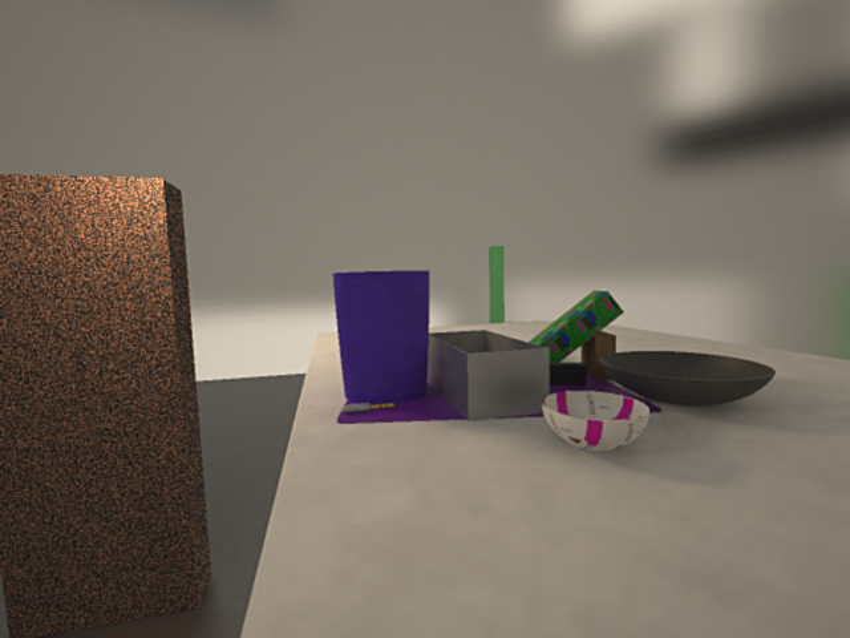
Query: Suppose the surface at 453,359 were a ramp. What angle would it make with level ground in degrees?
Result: 90 degrees.
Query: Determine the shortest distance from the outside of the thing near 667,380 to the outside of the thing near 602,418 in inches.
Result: 2.9 inches.
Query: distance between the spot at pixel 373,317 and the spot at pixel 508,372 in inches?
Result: 6.9 inches.
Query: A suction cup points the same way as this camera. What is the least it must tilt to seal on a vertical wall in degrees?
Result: 5 degrees.
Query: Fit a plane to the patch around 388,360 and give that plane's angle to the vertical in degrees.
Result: 4 degrees.
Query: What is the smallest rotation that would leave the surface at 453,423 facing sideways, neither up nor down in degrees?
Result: 87 degrees.
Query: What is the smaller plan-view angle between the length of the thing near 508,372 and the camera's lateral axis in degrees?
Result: 76 degrees.
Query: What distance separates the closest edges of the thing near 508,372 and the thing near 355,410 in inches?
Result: 2.8 inches.
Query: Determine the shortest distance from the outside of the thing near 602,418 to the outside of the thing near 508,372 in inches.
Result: 1.6 inches.
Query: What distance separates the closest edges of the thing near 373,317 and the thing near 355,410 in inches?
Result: 0.8 inches.
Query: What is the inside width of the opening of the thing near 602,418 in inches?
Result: 3.6 inches.
